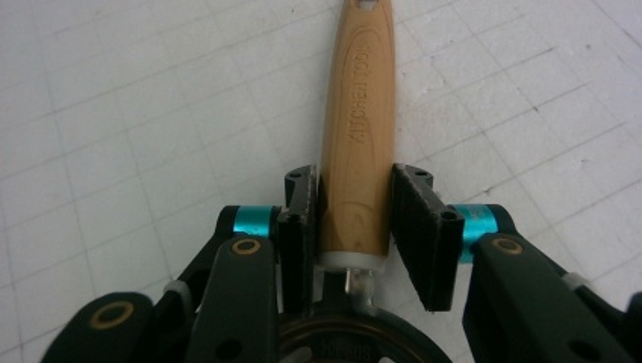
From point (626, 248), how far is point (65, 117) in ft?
0.668

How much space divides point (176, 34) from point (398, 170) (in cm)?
11.4

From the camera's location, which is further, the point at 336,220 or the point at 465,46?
the point at 465,46

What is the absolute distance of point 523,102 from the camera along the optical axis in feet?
0.408

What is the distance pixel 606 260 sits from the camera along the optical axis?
0.104 meters

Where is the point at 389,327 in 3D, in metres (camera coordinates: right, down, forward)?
(0.015, 0.032, 0.072)

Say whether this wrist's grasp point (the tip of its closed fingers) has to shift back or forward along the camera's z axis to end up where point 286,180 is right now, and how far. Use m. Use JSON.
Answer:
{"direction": "back", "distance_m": 0.024}

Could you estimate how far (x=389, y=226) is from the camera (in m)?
0.087

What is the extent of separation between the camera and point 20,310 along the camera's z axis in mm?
103

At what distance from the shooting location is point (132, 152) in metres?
0.121

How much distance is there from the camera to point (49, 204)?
0.375 ft

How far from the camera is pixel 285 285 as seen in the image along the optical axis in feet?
0.231

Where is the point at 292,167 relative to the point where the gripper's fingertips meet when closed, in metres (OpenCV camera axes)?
(-0.019, -0.011, 0.005)

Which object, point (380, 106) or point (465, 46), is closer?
point (380, 106)

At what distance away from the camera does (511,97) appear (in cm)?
12.5

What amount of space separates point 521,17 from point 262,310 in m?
0.157

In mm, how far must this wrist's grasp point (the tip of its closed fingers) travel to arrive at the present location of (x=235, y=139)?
47

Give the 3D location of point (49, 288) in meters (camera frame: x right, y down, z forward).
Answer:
(-0.087, 0.035, 0.105)

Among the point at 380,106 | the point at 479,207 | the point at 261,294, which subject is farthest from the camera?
the point at 380,106

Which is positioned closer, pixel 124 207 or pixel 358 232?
pixel 358 232

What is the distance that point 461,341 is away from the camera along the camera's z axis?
0.097 m

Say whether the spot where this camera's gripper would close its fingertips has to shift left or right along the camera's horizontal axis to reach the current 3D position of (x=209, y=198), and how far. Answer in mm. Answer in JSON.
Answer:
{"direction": "left", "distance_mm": 47}

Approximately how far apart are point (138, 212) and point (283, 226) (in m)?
0.071

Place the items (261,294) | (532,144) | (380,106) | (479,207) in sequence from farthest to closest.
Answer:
(532,144) > (380,106) > (479,207) > (261,294)

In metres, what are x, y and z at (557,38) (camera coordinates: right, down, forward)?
(0.097, -0.058, 0.134)

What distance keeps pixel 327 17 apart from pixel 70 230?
0.127 meters

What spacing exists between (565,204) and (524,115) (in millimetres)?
35
